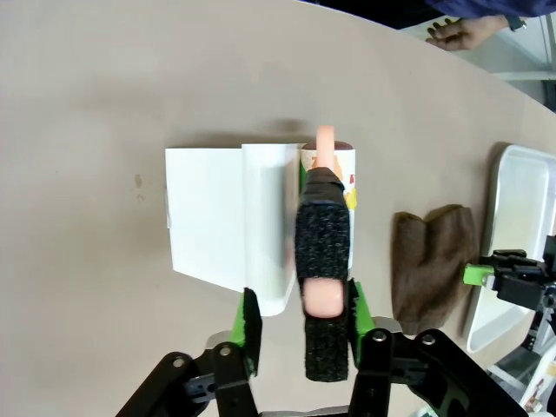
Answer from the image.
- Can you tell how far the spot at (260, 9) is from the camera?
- ~23.2 cm
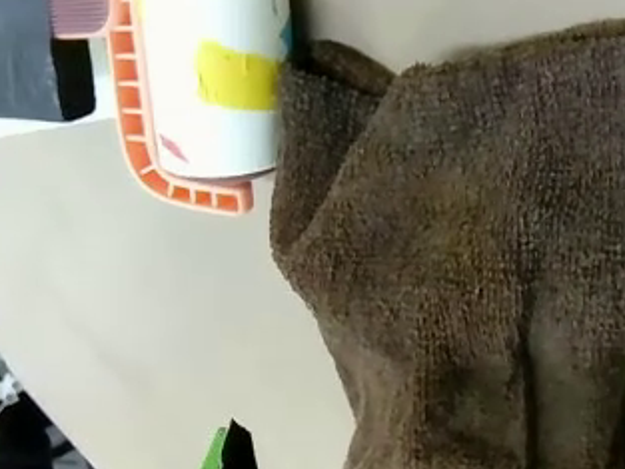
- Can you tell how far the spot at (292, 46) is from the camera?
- ~20.5 cm
